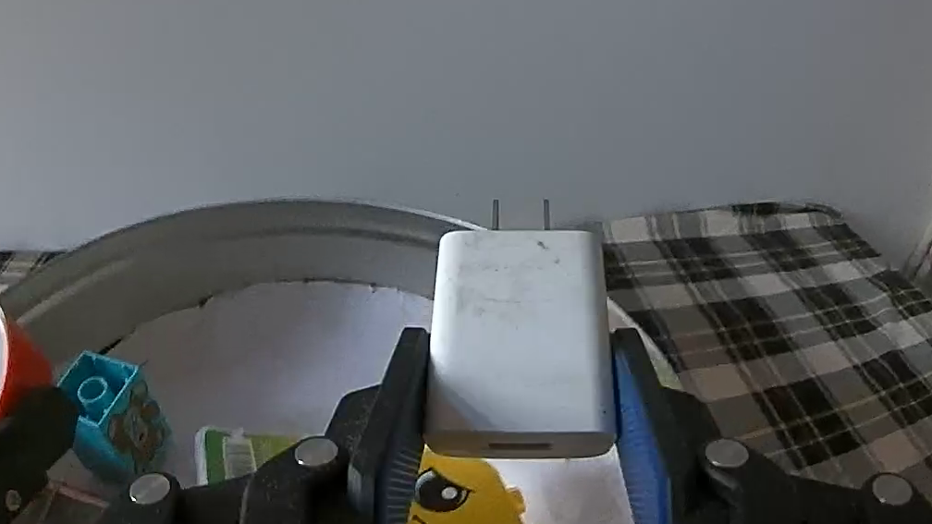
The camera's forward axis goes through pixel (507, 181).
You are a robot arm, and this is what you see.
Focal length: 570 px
Tell me the coordinates of the white charger in the camera's frame of reference, where the axes are x right, y down, z forward, in inches. -> (0.1, 1.2, 4.0)
